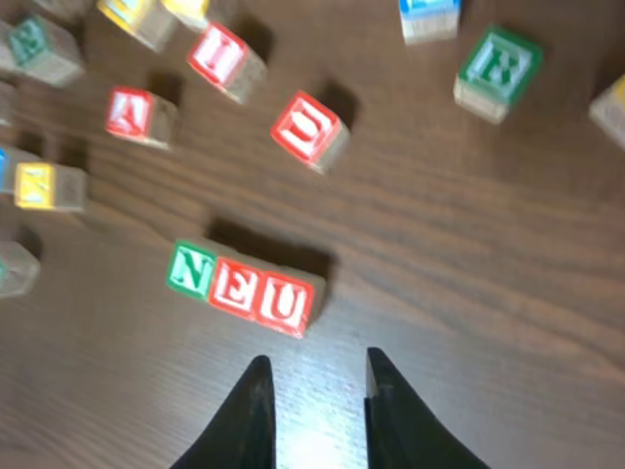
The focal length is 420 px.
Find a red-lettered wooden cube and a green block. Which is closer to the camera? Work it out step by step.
Red-lettered wooden cube: at (309, 130), depth ≈ 23.3 cm
Green block: at (503, 64), depth ≈ 20.5 cm
Comparison: 20.5 < 23.3
Closer: green block
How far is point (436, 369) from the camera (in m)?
0.242
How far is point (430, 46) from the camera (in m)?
0.244
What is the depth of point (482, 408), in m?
0.236
